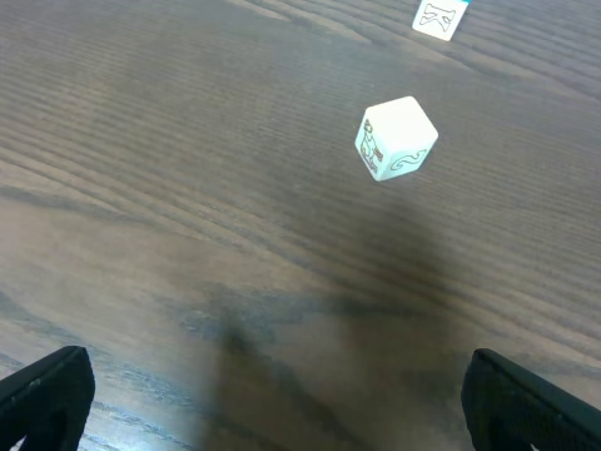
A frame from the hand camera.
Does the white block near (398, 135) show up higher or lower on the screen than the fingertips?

higher

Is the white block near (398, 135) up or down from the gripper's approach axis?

up

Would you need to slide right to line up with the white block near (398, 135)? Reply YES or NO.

YES

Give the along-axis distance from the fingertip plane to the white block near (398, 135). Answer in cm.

13.6

